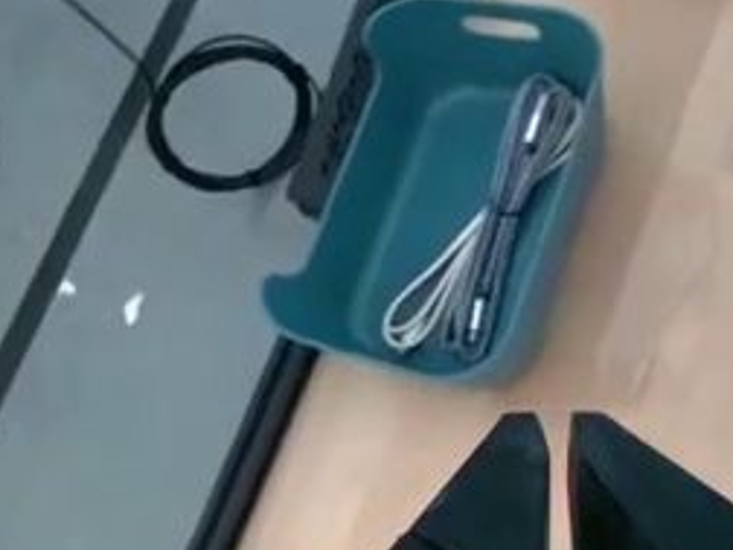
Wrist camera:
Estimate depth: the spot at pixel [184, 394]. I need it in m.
approximately 1.64 m
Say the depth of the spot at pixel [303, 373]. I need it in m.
approximately 0.56 m
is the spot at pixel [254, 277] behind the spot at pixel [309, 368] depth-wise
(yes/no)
yes
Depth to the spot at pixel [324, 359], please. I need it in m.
approximately 0.56 m
